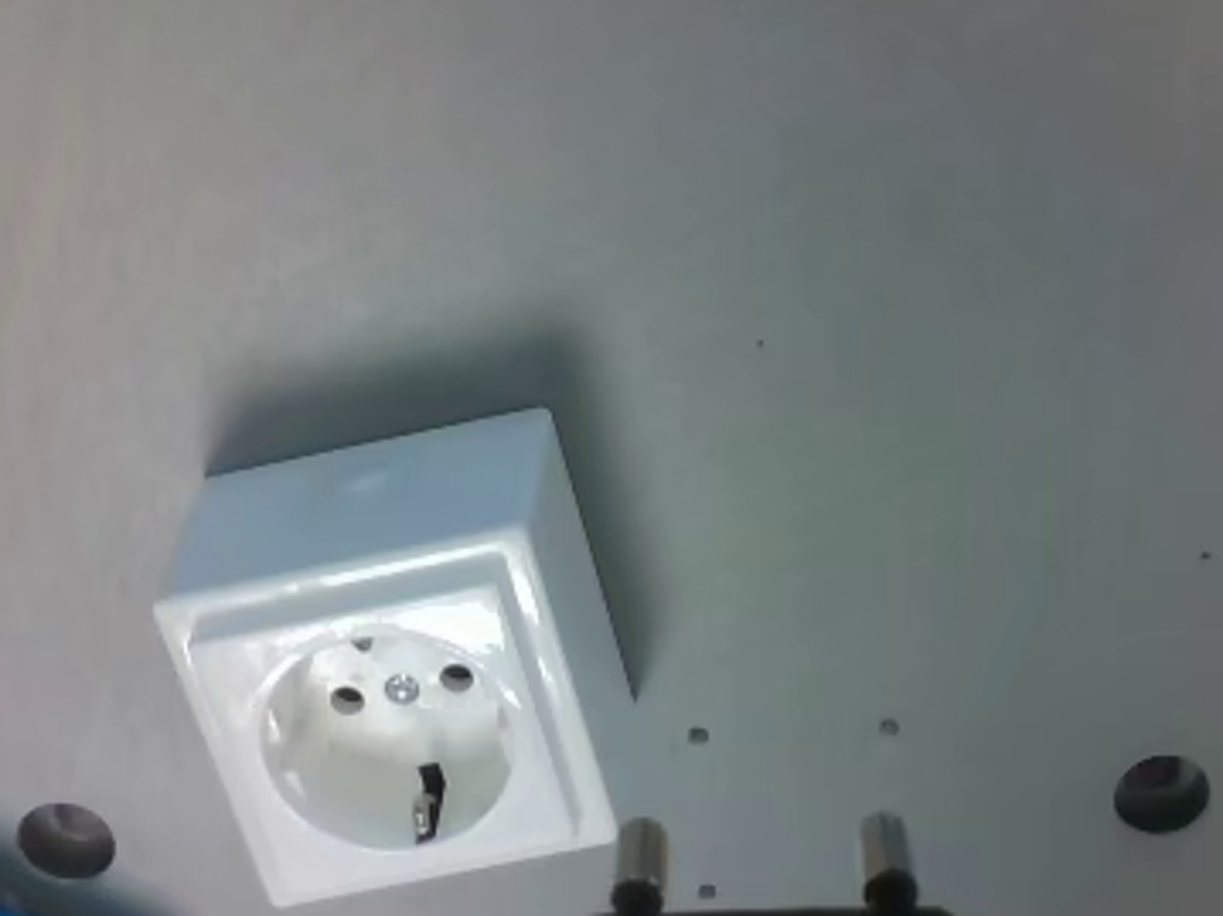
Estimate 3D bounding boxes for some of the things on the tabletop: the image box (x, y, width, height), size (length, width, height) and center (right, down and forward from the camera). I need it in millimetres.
- white power socket: [157, 412, 473, 494]; [64, 61, 51]; [-33, 31, 353] mm

